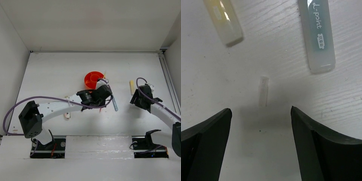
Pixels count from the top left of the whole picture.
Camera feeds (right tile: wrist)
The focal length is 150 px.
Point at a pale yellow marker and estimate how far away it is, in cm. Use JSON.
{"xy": [223, 20], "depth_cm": 14.4}
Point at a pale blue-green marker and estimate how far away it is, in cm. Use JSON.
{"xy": [318, 34], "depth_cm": 13.2}
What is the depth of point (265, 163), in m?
0.19
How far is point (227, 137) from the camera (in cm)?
13.2
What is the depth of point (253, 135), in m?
0.18
